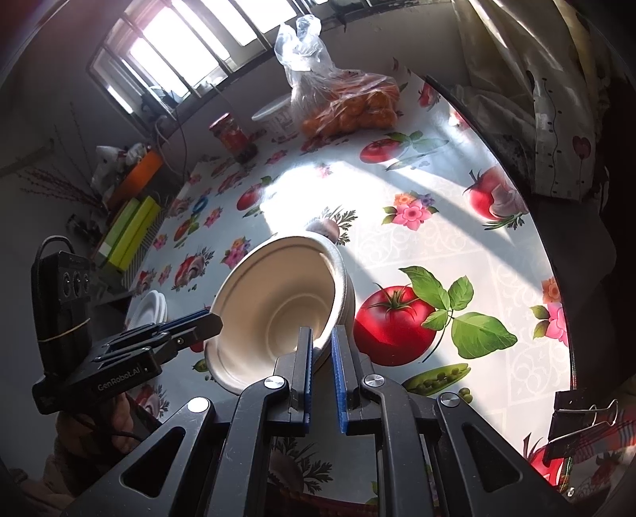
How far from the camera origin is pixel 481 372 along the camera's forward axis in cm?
13.0

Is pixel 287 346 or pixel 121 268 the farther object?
pixel 121 268

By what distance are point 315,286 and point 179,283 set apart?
0.328 m

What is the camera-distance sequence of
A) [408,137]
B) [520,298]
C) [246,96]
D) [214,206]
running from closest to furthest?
1. [520,298]
2. [408,137]
3. [214,206]
4. [246,96]

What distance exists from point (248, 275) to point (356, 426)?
0.562ft

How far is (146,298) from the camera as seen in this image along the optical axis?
407mm

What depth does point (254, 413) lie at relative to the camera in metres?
0.062

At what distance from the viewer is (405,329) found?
178 millimetres

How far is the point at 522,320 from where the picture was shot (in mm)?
129

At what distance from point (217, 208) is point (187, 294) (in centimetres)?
20.8

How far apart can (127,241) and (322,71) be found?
720 millimetres

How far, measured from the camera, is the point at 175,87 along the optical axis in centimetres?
55.0

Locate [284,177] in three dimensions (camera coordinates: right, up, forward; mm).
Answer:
(-58, 164, 407)

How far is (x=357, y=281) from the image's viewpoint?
0.734ft

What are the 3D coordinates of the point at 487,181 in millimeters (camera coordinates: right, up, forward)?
(175, 91, 195)

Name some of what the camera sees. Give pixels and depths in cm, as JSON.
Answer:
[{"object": "bowls", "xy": [278, 309], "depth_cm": 21.6}]

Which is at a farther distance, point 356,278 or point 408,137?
point 408,137

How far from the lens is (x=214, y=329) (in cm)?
17.6
